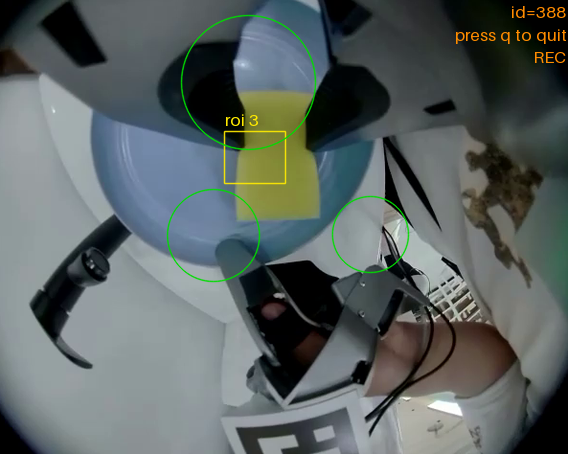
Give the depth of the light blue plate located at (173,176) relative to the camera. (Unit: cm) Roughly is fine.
The camera is 11 cm from the light blue plate located at (173,176).

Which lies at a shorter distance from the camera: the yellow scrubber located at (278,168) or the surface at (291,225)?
Going with the yellow scrubber located at (278,168).

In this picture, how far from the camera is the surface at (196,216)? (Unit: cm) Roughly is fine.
Estimated at 12 cm.

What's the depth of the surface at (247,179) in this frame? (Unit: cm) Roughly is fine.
Roughly 9 cm.

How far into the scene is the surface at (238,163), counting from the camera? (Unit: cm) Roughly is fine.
Looks like 9 cm.

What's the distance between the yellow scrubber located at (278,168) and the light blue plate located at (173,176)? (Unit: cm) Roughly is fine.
I get 10 cm.

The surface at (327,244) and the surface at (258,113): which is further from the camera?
The surface at (327,244) sits farther back.

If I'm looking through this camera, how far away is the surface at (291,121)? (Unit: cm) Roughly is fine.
Its depth is about 9 cm.

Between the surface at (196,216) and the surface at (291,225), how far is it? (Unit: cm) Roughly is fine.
About 9 cm apart.

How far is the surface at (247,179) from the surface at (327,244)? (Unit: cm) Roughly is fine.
About 17 cm.

